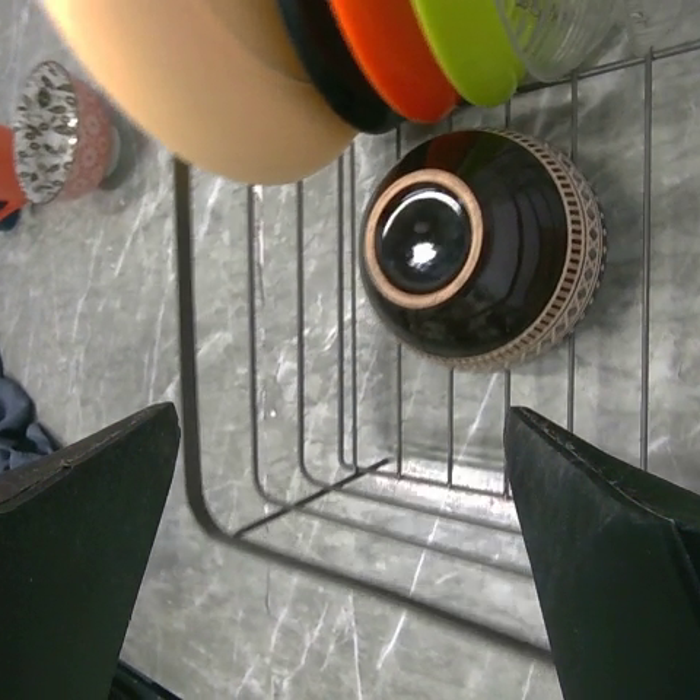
Let me know the depth of the orange plate located at [381, 29]. Roughly is fine. 199 mm.
Camera distance of the dark bowl located at [484, 234]? Roughly is fine. 211 mm.
how wide would u say the dark bowl located at [484, 234] is
Roughly is fine. 101 mm.
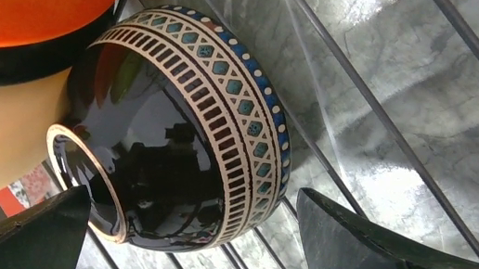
Let me know the depth of the bowl located at [173, 135]. Roughly is fine. 121 mm.
how wide would u say the bowl located at [173, 135] is
Roughly is fine. 78 mm.
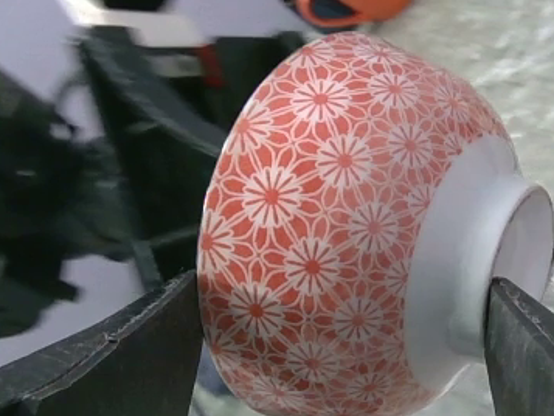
Let me know the depth of the red flower-patterned bowl. Roughly is fine. 128 mm.
how wide would u say the red flower-patterned bowl is
Roughly is fine. 93 mm.
